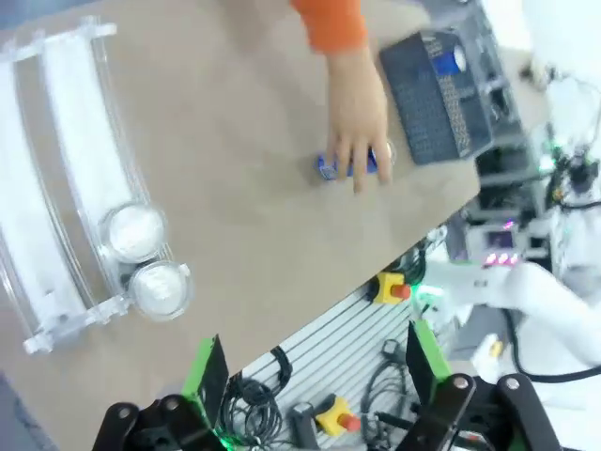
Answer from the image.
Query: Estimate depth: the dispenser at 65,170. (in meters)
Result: ~0.346 meters
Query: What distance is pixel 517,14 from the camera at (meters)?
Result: ~2.055 meters
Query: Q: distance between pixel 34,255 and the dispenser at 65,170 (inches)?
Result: ~4.3 inches
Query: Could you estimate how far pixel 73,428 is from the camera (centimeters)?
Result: ~32.9 centimeters
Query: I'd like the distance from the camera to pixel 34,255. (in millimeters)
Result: ~319 millimeters
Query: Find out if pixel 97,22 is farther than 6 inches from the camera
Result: yes
